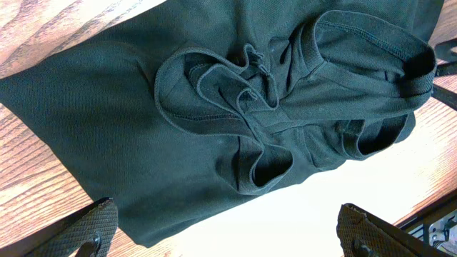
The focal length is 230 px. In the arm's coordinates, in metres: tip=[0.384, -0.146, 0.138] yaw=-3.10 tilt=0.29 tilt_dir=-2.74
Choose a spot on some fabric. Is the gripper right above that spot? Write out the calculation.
Fabric: at (219, 100)
Spot straight below the gripper: (191, 119)
Error right in the image ≈ 0.027 m
Error up in the image ≈ 0.016 m
Image right, in the arm's axes = (cos(yaw), sin(yaw)) = (cos(-3.10), sin(-3.10)) = (-0.999, -0.042)
Image up, in the arm's axes = (-sin(yaw), cos(yaw)) = (0.042, -0.999)
Move = error right · image right + error up · image up = 0.027 · (-0.999, -0.042) + 0.016 · (0.042, -0.999) = (-0.026, -0.017) m
Goal = tip + move = (0.384, -0.146) + (-0.026, -0.017) = (0.358, -0.163) m
Length of the move = √((-0.026)² + (-0.017)²) = 0.031 m
Lined up (within 0.02 m)? 0.031 ≥ 0.02, so no
